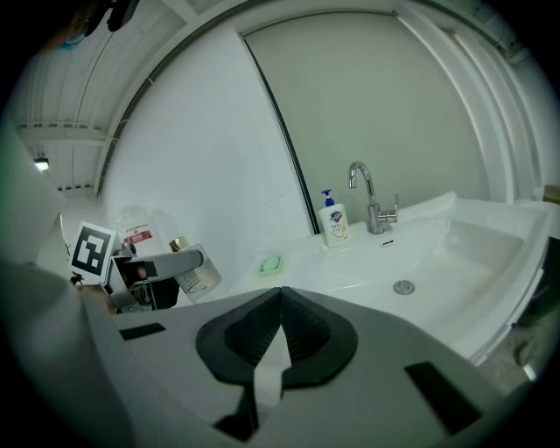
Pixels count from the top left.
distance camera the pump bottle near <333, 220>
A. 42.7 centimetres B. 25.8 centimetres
A.

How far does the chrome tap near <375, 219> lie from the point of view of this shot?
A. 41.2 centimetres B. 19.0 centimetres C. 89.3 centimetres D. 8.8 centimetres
A.

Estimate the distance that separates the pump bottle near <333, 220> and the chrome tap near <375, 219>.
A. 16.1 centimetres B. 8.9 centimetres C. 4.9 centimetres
A.

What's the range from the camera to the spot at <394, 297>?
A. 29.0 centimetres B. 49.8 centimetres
A.

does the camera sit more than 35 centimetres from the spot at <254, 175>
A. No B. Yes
B.

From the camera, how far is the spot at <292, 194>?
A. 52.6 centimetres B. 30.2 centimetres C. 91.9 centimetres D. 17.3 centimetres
A.

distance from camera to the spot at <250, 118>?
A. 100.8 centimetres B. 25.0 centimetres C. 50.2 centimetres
C.

